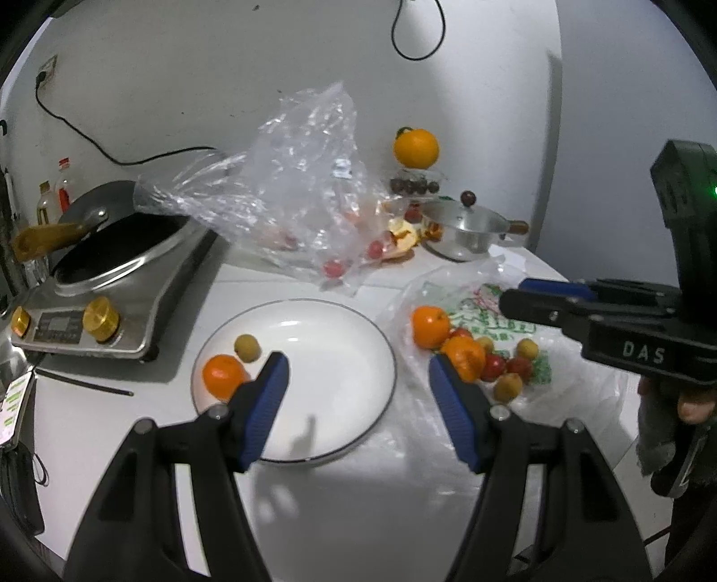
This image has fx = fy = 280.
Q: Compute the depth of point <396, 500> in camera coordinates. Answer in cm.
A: 14.7 cm
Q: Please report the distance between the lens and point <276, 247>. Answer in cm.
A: 37.2 cm
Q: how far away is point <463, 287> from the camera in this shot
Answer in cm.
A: 30.5 cm
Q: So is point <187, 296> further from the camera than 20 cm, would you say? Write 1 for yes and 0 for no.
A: 1
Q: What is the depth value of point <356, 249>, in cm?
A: 37.3 cm
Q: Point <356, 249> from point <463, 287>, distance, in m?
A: 0.152 m
